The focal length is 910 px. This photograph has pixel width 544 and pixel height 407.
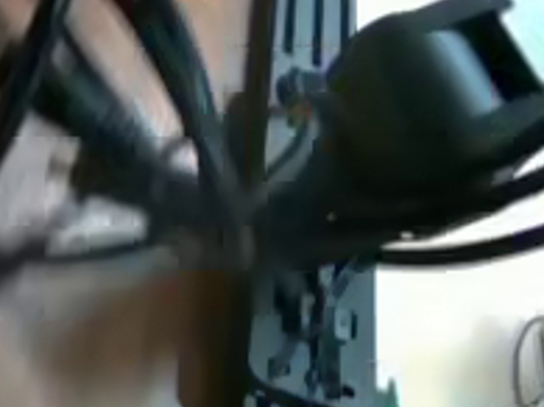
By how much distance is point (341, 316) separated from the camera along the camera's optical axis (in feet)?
1.49

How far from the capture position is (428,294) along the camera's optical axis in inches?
71.70

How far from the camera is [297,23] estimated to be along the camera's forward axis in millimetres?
573

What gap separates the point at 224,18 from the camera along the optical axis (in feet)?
1.86

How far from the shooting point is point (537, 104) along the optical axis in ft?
1.21

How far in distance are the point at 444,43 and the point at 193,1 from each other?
223mm

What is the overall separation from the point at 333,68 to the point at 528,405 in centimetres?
151.9

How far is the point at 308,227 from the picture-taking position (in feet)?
1.47

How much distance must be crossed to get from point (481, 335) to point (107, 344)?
1.51 metres

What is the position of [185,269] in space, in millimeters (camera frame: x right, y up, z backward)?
(-45, -32, -460)

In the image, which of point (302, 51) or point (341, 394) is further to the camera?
point (302, 51)

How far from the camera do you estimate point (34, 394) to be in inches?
15.24

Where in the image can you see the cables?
[37,79]

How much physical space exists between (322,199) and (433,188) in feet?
0.23

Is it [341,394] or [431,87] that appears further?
[341,394]

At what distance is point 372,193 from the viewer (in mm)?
407

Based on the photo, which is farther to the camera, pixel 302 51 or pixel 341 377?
pixel 302 51

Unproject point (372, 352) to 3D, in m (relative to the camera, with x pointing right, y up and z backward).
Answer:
(0.046, -0.071, -0.460)
